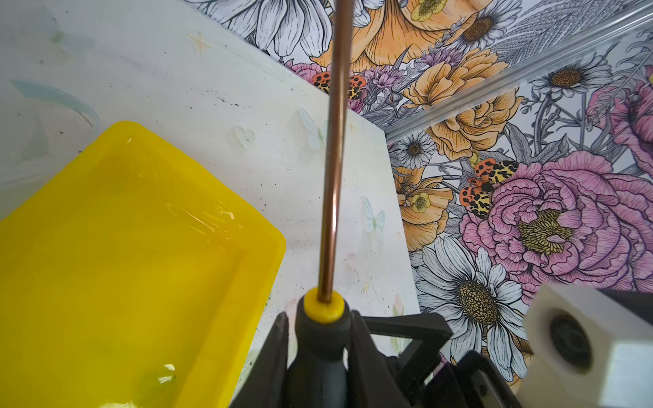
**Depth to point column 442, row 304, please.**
26.3 inches.

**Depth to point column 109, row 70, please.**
9.4 inches.

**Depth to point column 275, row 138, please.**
15.3 inches.

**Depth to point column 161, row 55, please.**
11.1 inches.

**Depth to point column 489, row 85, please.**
23.9 inches.

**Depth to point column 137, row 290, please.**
8.2 inches.

